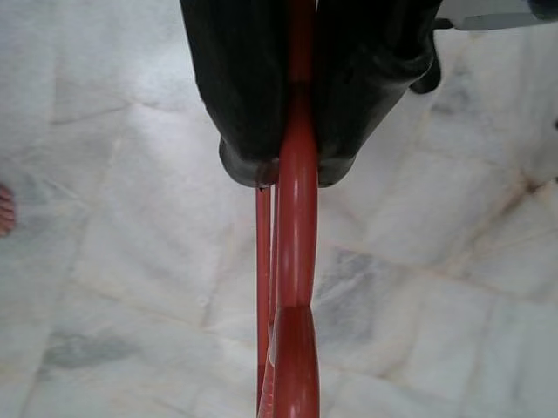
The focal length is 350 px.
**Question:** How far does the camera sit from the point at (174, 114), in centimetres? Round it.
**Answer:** 63 centimetres from the camera.

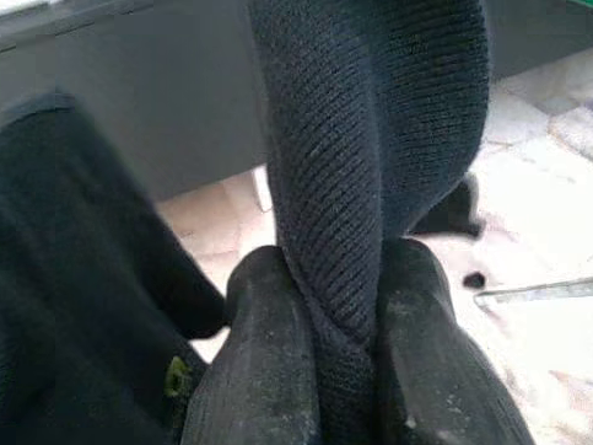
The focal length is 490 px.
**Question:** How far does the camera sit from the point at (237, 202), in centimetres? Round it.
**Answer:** 111 centimetres from the camera.

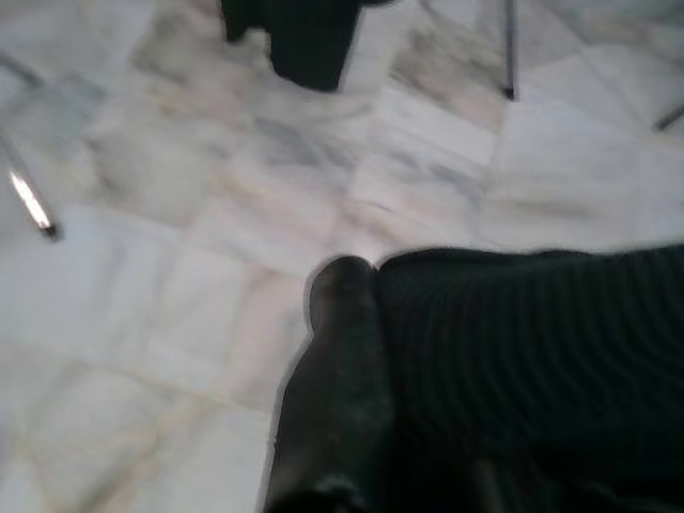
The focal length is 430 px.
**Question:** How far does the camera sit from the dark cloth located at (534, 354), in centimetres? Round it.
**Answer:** 7 centimetres from the camera.

